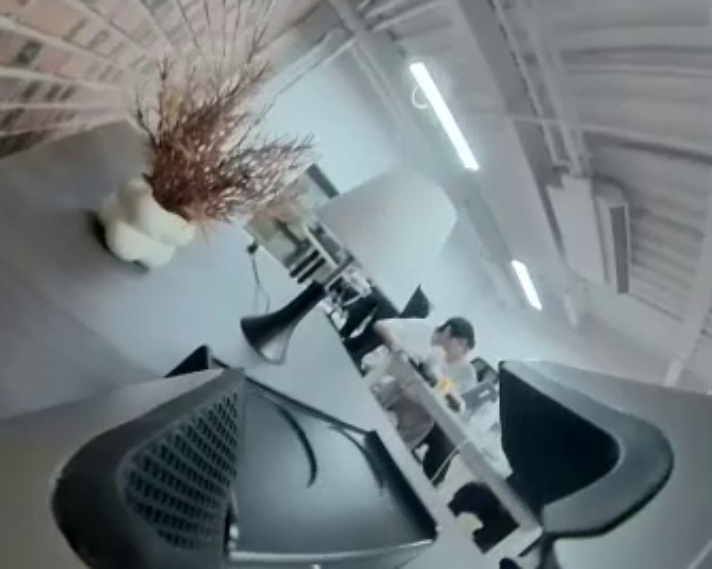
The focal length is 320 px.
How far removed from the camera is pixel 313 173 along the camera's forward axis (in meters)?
3.638

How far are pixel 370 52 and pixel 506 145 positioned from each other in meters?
1.651

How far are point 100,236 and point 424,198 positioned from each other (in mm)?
426

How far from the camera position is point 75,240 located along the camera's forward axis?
269 millimetres

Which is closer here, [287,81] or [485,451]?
[485,451]

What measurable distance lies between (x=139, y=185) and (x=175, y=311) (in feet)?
0.508

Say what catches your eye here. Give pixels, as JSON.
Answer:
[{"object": "tray", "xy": [313, 493]}]

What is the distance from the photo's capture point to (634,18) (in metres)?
1.023

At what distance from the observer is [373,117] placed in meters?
3.415

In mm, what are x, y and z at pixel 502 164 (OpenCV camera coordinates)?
(1544, -1199, 2983)

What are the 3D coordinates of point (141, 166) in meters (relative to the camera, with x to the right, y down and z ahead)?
(-0.436, -0.216, 0.545)

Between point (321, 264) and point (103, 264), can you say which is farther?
point (321, 264)

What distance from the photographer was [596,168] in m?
2.202

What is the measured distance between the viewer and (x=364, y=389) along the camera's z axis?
81.0cm

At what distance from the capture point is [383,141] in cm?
360.4

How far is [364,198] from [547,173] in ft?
9.557

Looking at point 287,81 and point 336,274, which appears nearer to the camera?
point 336,274

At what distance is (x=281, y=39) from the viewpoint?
8.757 ft
